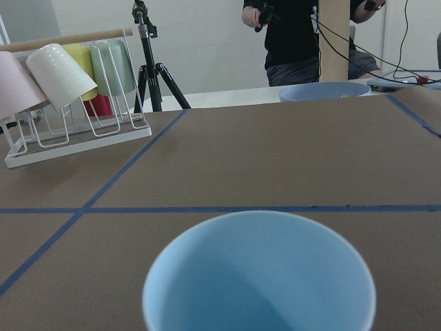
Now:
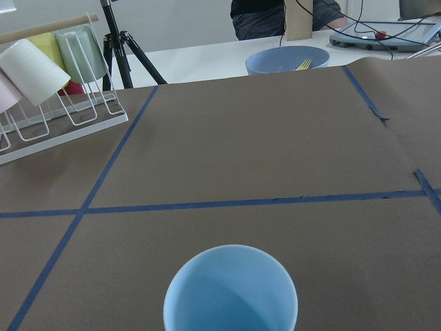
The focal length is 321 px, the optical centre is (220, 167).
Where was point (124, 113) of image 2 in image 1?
[148, 127]
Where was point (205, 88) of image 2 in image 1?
[236, 111]
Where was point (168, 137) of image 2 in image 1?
[191, 149]
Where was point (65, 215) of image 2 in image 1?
[64, 213]
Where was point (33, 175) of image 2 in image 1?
[41, 177]
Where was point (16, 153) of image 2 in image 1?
[31, 156]
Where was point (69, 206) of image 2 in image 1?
[70, 206]
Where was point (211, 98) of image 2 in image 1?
[241, 119]
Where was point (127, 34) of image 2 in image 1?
[162, 65]
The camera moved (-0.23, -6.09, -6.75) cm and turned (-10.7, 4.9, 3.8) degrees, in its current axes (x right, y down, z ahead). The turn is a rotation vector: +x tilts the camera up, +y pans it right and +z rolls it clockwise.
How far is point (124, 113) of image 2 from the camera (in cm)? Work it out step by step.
Same point in image 1: (148, 127)
Lens distortion: small
Without the rotation = (148, 127) rotated by (10.7, -4.9, -3.8) degrees = (110, 68)
Shift in y = 68 − 113 = -45 px
Pixels from centre = 68 − 167 = -99 px
Depth = (focal length × move down − pixels from centre × move ahead) ÷ shift = (321 × (-6.09) − (-99) × (-6.75)) ÷ (-45) = (-1954.89 − 668.25) ÷ (-45) = -2623.14 ÷ (-45) = 58.3 cm
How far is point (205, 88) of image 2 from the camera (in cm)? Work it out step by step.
Same point in image 1: (236, 111)
Lens distortion: small
Without the rotation = (236, 111) rotated by (10.7, -4.9, -3.8) degrees = (203, 46)
Shift in y = 46 − 88 = -42 px
Pixels from centre = 46 − 167 = -121 px
Depth = (focal length × move down − pixels from centre × move ahead) ÷ shift = (321 × (-6.09) − (-121) × (-6.75)) ÷ (-42) = (-1954.89 − 816.75) ÷ (-42) = -2771.64 ÷ (-42) = 66.0 cm
